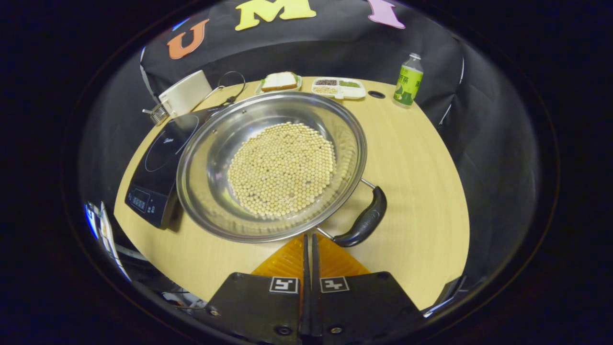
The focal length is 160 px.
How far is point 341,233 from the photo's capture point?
0.614ft

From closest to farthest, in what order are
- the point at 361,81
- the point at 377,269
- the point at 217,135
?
the point at 377,269, the point at 217,135, the point at 361,81

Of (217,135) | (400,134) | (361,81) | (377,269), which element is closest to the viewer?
(377,269)

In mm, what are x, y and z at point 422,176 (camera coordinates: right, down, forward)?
(207, 1, 223)

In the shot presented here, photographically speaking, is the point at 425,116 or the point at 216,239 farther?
the point at 425,116

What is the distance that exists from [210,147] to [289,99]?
164mm

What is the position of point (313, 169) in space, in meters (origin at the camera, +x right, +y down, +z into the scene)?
(0.009, -0.011, 0.214)

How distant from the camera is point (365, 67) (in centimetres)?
48.6

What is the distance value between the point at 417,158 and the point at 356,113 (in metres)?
0.19

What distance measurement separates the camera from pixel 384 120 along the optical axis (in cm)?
31.1

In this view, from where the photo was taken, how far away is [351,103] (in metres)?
0.36

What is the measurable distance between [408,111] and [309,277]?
47.6cm

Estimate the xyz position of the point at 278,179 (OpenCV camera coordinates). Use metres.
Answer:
(-0.041, 0.006, 0.213)

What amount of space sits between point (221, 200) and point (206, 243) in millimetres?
89

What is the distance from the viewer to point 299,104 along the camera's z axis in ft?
0.77

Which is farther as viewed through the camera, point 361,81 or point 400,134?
point 361,81

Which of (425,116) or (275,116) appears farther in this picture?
(425,116)

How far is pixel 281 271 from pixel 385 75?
32.49 inches

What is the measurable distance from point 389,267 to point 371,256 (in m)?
0.04

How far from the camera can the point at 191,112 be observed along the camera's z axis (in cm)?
31.2

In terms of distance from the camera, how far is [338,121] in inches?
8.00

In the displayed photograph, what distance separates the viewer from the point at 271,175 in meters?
0.22

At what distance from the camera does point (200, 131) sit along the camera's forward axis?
203mm
